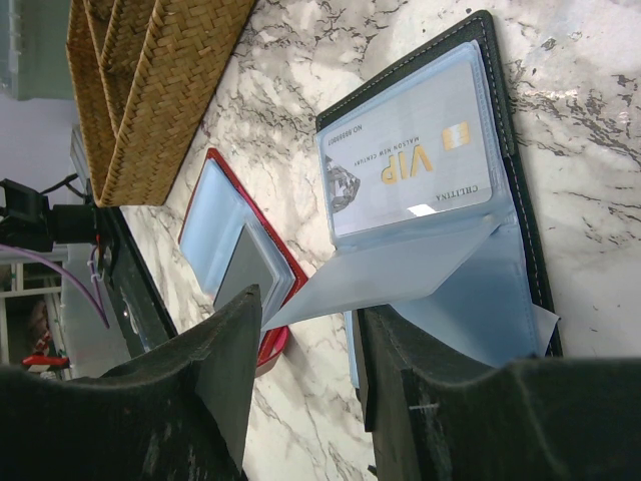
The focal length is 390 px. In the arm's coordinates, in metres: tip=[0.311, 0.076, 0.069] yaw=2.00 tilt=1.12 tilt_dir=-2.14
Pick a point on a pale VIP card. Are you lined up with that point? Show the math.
Pale VIP card: pixel (408, 159)
Spot straight below the gripper: (319, 293)
Offset right in the picture ≈ 0.014 m
Offset up in the picture ≈ 0.054 m
Picture right, in the arm's axes = (cos(yaw), sin(yaw)) = (cos(2.00), sin(2.00)) = (-0.416, 0.909)
Picture up, in the arm's axes = (-sin(yaw), cos(yaw)) = (-0.909, -0.416)
Move = offset right * picture right + offset up * picture up = 0.014 * (-0.416, 0.909) + 0.054 * (-0.909, -0.416) = (-0.055, -0.010) m
Target = tip + move = (0.311, 0.076) + (-0.055, -0.010) = (0.256, 0.066) m
Length of the move = sqrt((-0.055)^2 + (-0.010)^2) = 0.056 m
Lined up (within 0.02 m)? 0.056 >= 0.02, so no
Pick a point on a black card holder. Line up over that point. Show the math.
Black card holder: pixel (477, 27)
Spot straight below the gripper: (319, 293)
Offset right in the picture ≈ 0.044 m
Offset up in the picture ≈ 0.100 m
Picture right, in the arm's axes = (cos(yaw), sin(yaw)) = (cos(2.00), sin(2.00)) = (-0.416, 0.909)
Picture up, in the arm's axes = (-sin(yaw), cos(yaw)) = (-0.909, -0.416)
Move = offset right * picture right + offset up * picture up = 0.044 * (-0.416, 0.909) + 0.100 * (-0.909, -0.416) = (-0.109, -0.002) m
Target = tip + move = (0.311, 0.076) + (-0.109, -0.002) = (0.202, 0.074) m
Length of the move = sqrt((-0.109)^2 + (-0.002)^2) = 0.109 m
Already lined up (within 0.02 m)? 0.109 >= 0.02, so no
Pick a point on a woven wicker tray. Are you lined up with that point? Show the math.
Woven wicker tray: pixel (147, 59)
Spot straight below the gripper: (319, 293)
Offset right in the picture ≈ -0.167 m
Offset up in the picture ≈ 0.147 m
Picture right, in the arm's axes = (cos(yaw), sin(yaw)) = (cos(2.00), sin(2.00)) = (-0.416, 0.909)
Picture up, in the arm's axes = (-sin(yaw), cos(yaw)) = (-0.909, -0.416)
Move = offset right * picture right + offset up * picture up = -0.167 * (-0.416, 0.909) + 0.147 * (-0.909, -0.416) = (-0.064, -0.213) m
Target = tip + move = (0.311, 0.076) + (-0.064, -0.213) = (0.247, -0.137) m
Length of the move = sqrt((-0.064)^2 + (-0.213)^2) = 0.222 m
Lined up (within 0.02 m)? 0.222 >= 0.02, so no
